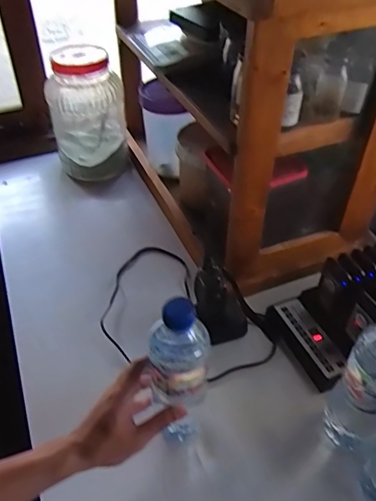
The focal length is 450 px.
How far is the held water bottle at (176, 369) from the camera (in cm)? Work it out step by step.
Opposite edges: (179, 296), (179, 441)
Actual span ≈ 15.9 cm
Apparent span = 441 − 296 = 145 px
Depth = focal length × actual span / apparent span = 450 × 15.9 / 145 = 49.3 cm
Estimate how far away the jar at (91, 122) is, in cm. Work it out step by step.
Opposite edges: (72, 45), (105, 181)
Actual span ≈ 27.5 cm
Apparent span = √((105 − 72)² + (181 − 45)²) = 140 px
Depth = focal length × actual span / apparent span = 450 × 27.5 / 140 = 88.4 cm
